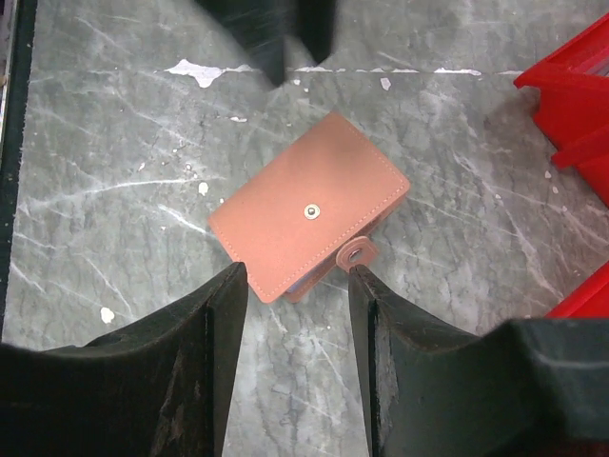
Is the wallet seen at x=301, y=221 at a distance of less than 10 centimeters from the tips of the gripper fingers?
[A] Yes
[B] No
[A] Yes
